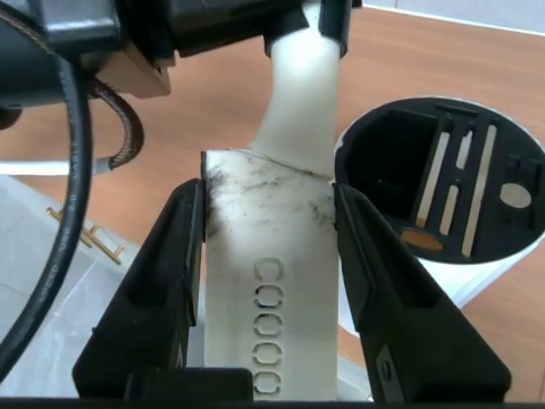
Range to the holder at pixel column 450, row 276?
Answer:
around 0.244 meters
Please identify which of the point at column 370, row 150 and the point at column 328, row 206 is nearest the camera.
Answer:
the point at column 328, row 206
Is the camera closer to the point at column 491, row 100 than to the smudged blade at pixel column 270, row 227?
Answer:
no
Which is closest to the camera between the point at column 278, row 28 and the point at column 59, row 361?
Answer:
the point at column 278, row 28
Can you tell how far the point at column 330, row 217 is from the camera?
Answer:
around 0.133 meters
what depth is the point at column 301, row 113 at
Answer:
around 0.138 meters
